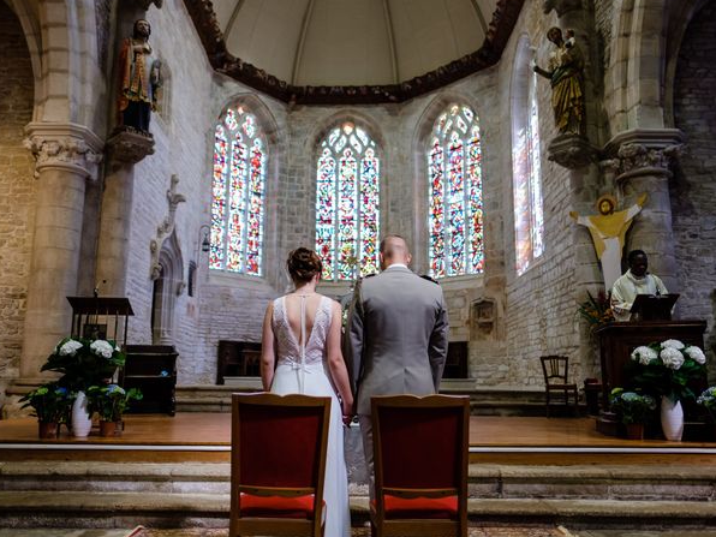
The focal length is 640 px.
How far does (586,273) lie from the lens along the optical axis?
373 inches

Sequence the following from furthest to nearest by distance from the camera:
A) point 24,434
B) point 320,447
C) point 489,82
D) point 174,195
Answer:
point 489,82 → point 174,195 → point 24,434 → point 320,447

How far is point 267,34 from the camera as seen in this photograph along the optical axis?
1713cm

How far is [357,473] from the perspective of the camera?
4405 millimetres

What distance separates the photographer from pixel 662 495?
4.53 m

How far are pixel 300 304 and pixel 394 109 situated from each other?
15.6 m

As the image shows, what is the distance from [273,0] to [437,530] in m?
16.4

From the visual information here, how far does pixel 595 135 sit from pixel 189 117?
8.60 m

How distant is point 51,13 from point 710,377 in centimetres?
1047

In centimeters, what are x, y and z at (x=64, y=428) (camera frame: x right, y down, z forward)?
(-299, 163, 655)

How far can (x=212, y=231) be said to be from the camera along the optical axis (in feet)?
52.1

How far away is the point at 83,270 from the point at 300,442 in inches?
292

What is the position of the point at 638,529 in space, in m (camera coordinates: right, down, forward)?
(1.76, 1.63, 4.04)

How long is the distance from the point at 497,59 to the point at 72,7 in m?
10.2

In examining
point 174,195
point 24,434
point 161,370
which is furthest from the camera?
point 174,195

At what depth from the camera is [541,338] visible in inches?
470

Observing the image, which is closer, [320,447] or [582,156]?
[320,447]

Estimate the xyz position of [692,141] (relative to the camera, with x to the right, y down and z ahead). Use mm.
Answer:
(5152, -1961, 9953)

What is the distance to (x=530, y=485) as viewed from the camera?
14.8 ft

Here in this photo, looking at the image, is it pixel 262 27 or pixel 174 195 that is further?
pixel 262 27

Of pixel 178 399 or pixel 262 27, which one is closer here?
pixel 178 399

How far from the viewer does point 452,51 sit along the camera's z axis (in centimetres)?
1700

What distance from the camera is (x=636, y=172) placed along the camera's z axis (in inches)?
358
